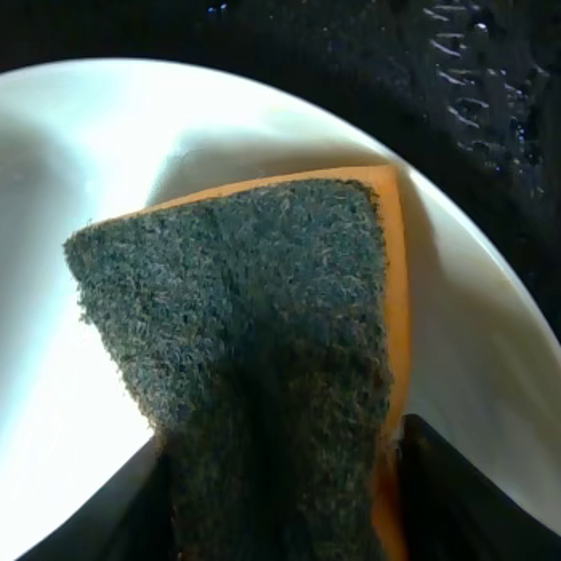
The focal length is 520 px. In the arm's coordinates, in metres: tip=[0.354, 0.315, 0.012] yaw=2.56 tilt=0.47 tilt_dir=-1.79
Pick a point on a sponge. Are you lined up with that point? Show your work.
Sponge: pixel (249, 340)
Where the gripper would land: (276, 464)
Offset right in the image ≈ -0.002 m
Offset up in the image ≈ 0.025 m
Image right, in the arm's axes = (cos(yaw), sin(yaw)) = (cos(2.56), sin(2.56)) = (-0.836, 0.549)
Image up, in the arm's axes = (-sin(yaw), cos(yaw)) = (-0.549, -0.836)
Move = offset right × image right + offset up × image up = -0.002 × (-0.836, 0.549) + 0.025 × (-0.549, -0.836) = (-0.012, -0.022) m
Target = tip + move = (0.354, 0.315) + (-0.012, -0.022) = (0.342, 0.293) m
Length of the move = √((-0.012)² + (-0.022)²) = 0.025 m
Lined up (within 0.02 m)? 0.025 ≥ 0.02, so no
